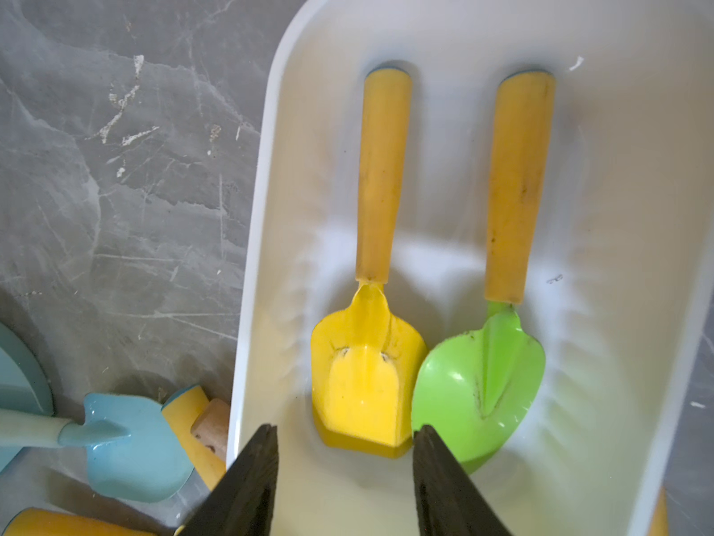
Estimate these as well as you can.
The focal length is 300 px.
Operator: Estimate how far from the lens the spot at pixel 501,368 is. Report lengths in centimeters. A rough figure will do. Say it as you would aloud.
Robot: Fifteen centimetres
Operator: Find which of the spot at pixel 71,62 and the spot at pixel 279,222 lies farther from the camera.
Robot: The spot at pixel 71,62
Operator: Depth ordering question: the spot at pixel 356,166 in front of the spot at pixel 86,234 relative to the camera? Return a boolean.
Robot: True
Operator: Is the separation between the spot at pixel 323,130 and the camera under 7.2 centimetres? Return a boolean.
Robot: False
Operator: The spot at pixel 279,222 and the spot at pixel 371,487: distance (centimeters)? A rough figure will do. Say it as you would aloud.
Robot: Sixteen centimetres
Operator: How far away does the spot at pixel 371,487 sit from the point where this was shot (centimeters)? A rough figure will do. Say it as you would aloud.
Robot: Eighteen centimetres
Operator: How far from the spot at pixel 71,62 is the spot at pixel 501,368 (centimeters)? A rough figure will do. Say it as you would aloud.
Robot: Thirty-three centimetres
